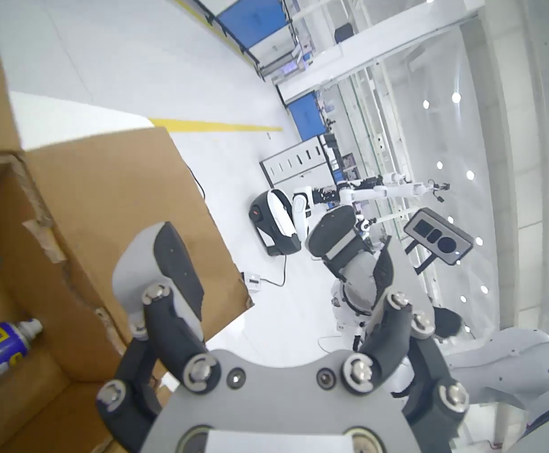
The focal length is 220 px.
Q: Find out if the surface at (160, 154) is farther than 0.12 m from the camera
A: Yes.
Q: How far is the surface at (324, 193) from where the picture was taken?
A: 2.05 m.
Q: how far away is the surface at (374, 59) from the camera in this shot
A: 4.39 m.
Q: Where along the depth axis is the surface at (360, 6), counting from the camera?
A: 4.46 m.
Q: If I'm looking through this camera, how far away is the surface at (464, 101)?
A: 4.36 m.
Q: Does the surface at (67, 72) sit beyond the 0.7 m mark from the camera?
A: Yes.
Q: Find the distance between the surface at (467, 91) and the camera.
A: 4.21 m.
